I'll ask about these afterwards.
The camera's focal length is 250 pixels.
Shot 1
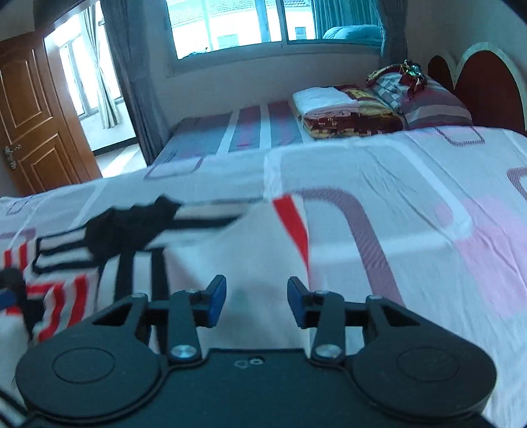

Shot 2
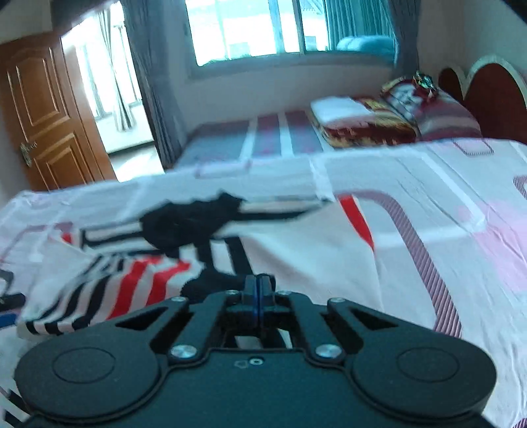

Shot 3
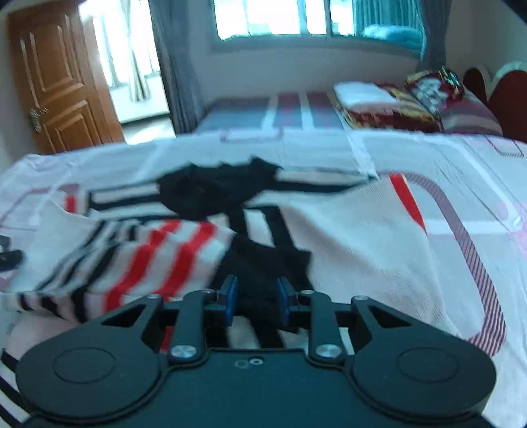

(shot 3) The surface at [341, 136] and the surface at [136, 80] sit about 361.0 centimetres from each other.
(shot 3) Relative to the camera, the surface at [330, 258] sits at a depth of 19.6 centimetres.
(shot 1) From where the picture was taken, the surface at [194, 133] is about 140.8 centimetres away.
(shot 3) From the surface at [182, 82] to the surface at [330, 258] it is 178.3 centimetres.
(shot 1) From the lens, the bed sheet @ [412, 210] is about 24.7 centimetres away.
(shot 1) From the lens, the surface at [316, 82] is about 154.1 centimetres away.
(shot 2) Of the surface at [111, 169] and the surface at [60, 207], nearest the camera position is the surface at [60, 207].
